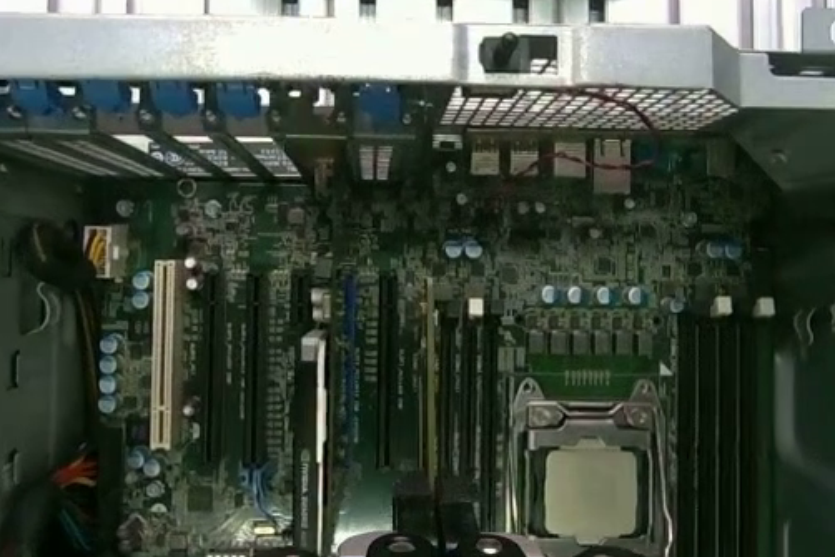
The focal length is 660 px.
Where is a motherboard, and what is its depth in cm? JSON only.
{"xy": [476, 326], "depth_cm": 31.1}
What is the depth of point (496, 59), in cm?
16.6
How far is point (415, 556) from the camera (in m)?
0.113
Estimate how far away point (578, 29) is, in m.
0.166
